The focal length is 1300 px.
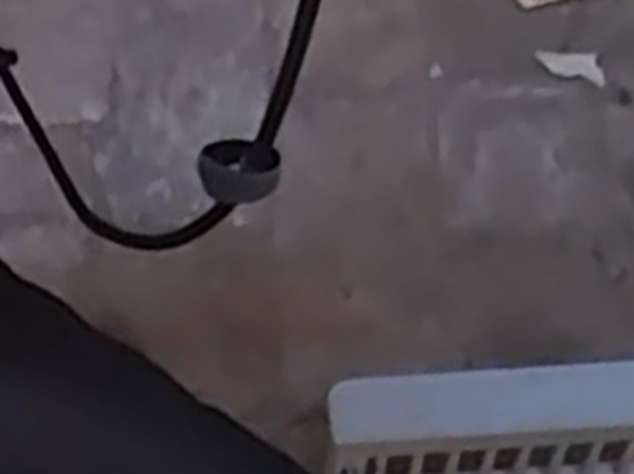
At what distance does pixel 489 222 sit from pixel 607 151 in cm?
12.1

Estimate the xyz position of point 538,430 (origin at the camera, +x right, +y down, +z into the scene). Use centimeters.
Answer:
(11.5, 10.1, 70.1)

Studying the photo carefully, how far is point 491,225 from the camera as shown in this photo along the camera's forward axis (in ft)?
2.982

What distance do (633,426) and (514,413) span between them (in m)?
0.062

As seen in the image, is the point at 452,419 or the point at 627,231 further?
the point at 627,231

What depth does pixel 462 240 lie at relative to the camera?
0.893 m

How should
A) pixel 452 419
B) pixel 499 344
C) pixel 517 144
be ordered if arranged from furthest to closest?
pixel 517 144 > pixel 499 344 > pixel 452 419

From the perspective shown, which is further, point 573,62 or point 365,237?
point 573,62

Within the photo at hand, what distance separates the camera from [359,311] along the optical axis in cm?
87.8

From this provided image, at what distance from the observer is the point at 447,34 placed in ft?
3.465

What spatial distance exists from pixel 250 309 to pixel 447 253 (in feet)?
0.453

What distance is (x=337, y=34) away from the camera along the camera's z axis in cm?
102.4

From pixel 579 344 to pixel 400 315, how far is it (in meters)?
0.114

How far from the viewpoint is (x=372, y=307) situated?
87.7cm

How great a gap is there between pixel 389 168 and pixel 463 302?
12.5 centimetres

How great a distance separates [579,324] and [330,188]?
19.7 centimetres

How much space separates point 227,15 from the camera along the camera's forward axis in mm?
1056

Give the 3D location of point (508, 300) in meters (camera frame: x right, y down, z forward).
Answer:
(0.122, 0.040, 0.854)

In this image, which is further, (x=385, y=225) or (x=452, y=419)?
(x=385, y=225)

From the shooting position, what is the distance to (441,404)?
0.739 m

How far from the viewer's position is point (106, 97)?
3.257ft

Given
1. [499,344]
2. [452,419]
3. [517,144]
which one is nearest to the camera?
[452,419]

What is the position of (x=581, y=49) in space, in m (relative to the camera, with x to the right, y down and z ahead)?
(0.212, -0.152, 1.063)
